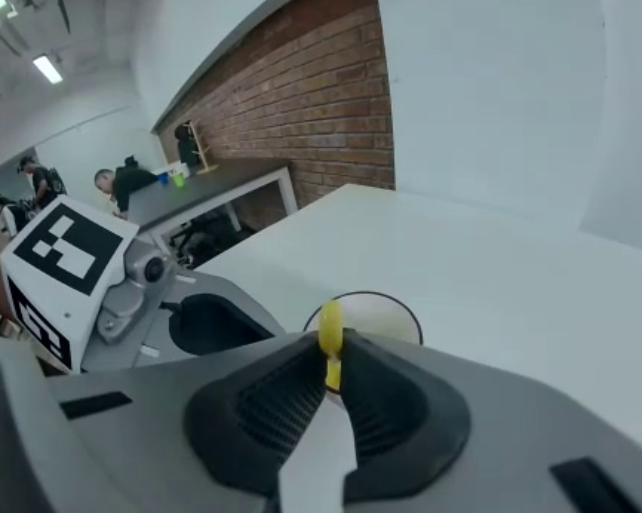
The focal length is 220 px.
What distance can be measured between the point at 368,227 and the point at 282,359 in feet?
1.213

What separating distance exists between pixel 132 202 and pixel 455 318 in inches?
65.18

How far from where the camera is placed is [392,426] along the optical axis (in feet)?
0.234

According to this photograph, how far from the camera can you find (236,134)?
1.321 metres

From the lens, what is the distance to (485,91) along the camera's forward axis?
254 mm

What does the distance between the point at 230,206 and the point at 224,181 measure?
1188 mm

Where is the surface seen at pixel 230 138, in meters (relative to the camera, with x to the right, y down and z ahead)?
(-0.668, -0.831, 1.415)

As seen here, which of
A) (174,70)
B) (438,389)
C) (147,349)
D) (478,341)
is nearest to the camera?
(438,389)

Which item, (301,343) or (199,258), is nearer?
(301,343)

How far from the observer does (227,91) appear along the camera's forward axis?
1.121 metres

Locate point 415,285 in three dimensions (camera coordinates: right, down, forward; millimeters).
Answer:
(127, 42, 289)

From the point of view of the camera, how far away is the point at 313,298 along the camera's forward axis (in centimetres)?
31.4

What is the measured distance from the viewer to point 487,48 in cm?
20.7

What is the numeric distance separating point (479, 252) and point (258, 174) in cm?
95.2

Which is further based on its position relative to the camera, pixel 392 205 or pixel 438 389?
pixel 392 205

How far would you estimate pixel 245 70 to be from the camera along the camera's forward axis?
0.905 m

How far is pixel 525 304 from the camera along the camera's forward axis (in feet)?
0.705

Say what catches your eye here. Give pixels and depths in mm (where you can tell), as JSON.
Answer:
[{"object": "brush", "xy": [329, 332], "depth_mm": 96}, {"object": "cup", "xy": [363, 318]}]
